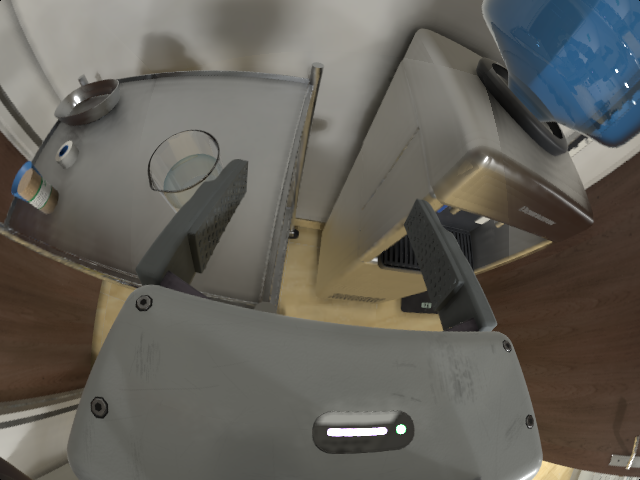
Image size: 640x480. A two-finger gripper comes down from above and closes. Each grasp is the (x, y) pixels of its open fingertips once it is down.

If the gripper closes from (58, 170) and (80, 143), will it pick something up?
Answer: Yes

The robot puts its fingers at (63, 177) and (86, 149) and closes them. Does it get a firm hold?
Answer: No

